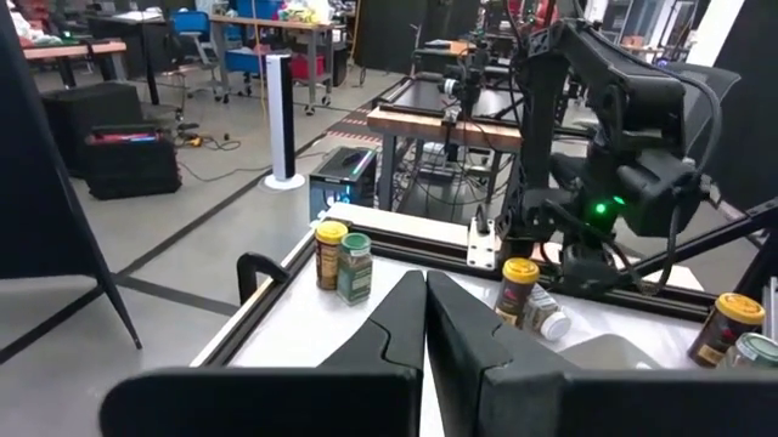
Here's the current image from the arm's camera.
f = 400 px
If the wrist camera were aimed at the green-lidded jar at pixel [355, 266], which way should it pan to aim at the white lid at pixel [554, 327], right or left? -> Right
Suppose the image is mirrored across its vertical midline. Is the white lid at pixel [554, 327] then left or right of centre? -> Left
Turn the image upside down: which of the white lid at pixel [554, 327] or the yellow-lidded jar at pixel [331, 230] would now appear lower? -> The yellow-lidded jar
